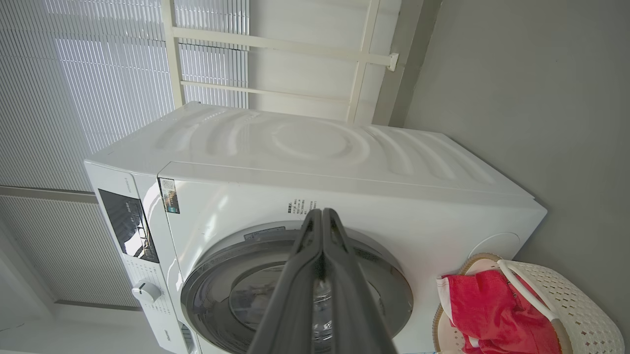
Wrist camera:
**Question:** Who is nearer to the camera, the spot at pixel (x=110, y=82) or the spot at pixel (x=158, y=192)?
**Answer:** The spot at pixel (x=158, y=192)

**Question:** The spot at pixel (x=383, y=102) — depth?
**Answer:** 46.8 inches

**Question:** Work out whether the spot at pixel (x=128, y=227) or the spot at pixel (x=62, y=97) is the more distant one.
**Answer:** The spot at pixel (x=62, y=97)

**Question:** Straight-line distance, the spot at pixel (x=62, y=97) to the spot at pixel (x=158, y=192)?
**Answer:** 51.8 inches

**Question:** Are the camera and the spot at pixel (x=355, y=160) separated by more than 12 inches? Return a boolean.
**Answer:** True

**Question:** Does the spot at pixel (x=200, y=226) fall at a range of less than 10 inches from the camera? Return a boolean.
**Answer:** False

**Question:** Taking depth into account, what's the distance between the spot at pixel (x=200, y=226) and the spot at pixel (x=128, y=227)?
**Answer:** 4.9 inches

